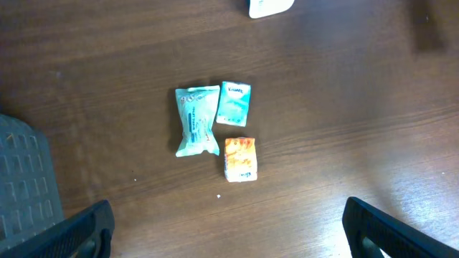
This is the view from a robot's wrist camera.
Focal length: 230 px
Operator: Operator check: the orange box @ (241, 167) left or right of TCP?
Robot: Right.
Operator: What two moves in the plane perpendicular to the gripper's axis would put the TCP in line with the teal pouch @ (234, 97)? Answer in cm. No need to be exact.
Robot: Right: 1 centimeter / down: 6 centimeters.
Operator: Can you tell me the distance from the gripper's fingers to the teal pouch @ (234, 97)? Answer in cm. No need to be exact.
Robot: 33 centimeters.
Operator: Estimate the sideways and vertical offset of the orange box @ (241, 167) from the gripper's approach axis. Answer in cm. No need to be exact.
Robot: Shift 2 centimeters right and 16 centimeters down.
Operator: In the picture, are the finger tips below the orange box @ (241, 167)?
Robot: Yes.
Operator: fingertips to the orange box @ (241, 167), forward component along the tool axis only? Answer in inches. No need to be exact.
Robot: 10 inches.
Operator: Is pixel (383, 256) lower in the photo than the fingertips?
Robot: Yes.
